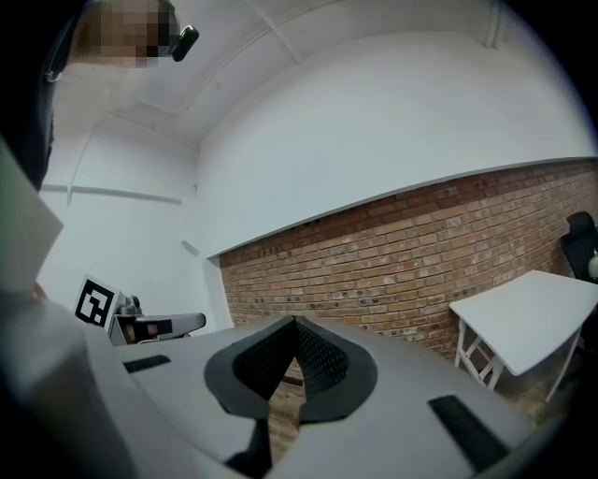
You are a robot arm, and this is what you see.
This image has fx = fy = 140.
Report the depth value at the point at (194,260). Reply in plain English.

The estimated depth of the point at (194,260) from the camera is 127.8 cm.

Please tell me the depth of the point at (276,276) as seen from the camera. Reply in plain English.

The camera depth at the point at (276,276) is 109.1 cm.

From this vantage point, how far off is the point at (172,285)? Reply in plain English.

The point at (172,285) is at a depth of 104.4 cm.

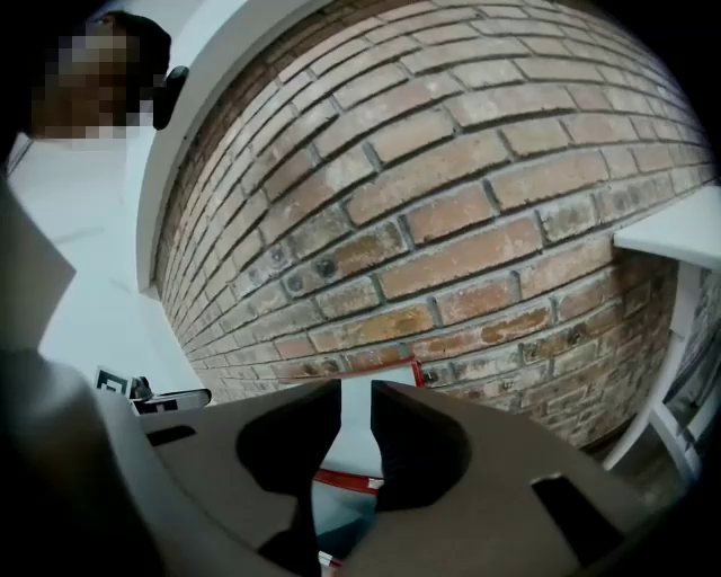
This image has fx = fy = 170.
Report the depth value at the point at (302,338). Reply in plain English.

The estimated depth of the point at (302,338) from the camera is 33.4 cm.

Please tell me the depth of the point at (490,372) as seen from the camera. Reply in plain English.

The camera depth at the point at (490,372) is 22.2 cm.

From this vantage point, how far off is the point at (410,227)? Reply in plain English.

The point at (410,227) is at a depth of 20.9 cm.

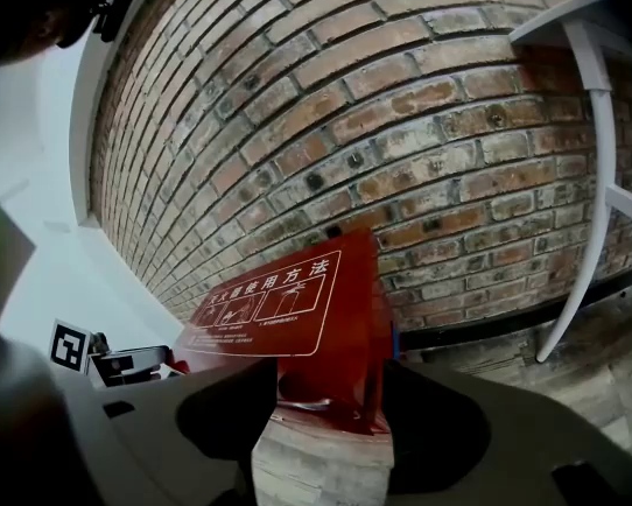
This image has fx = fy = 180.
Report the depth value at the point at (258,148). Reply in plain English.

The estimated depth of the point at (258,148) from the camera is 32.7 cm.

Please tell me the depth of the point at (383,206) as seen from the camera. Reply in plain English.

The camera depth at the point at (383,206) is 32.1 cm.

From this vantage point, how far off is the point at (234,132)? Reply in plain English.

The point at (234,132) is at a depth of 32.0 cm.

